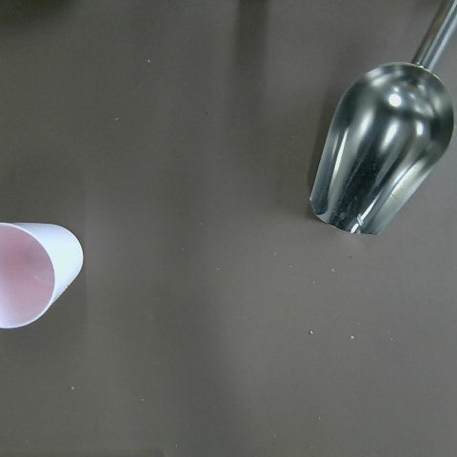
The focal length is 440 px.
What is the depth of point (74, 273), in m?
0.373
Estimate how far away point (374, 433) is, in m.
0.434
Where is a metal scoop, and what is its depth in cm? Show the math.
Pixel: (391, 129)
Endpoints: (343, 94), (453, 130)
Span in pixels = sqrt((453 - 343)^2 + (130 - 94)^2) = 116 px
Physical span: about 9.4 cm
Distance from the camera = focal length * physical span / span in pixels = 440 * 9.4 / 116 = 35.7 cm
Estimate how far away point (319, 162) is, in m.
0.396
